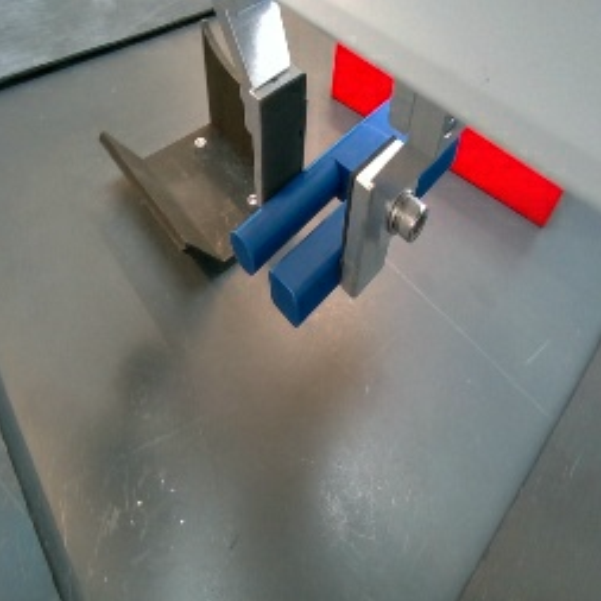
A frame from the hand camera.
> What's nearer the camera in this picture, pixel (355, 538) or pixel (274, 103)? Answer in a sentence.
Checking pixel (355, 538) against pixel (274, 103), the one with less depth is pixel (274, 103).
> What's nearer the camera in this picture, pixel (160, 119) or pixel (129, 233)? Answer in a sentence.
Checking pixel (160, 119) against pixel (129, 233), the one with less depth is pixel (129, 233).
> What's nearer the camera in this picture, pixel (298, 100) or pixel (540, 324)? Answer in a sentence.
Checking pixel (298, 100) against pixel (540, 324), the one with less depth is pixel (298, 100).
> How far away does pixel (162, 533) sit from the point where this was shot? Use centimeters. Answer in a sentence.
Seen from the camera, pixel (162, 533) lies at a depth of 18.5 centimetres.
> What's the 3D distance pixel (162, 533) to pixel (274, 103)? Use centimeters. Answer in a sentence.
As the crow flies, pixel (162, 533) to pixel (274, 103) is 16.2 centimetres.
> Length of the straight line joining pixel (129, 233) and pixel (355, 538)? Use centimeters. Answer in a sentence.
Pixel (129, 233) and pixel (355, 538) sit about 22.7 centimetres from each other.
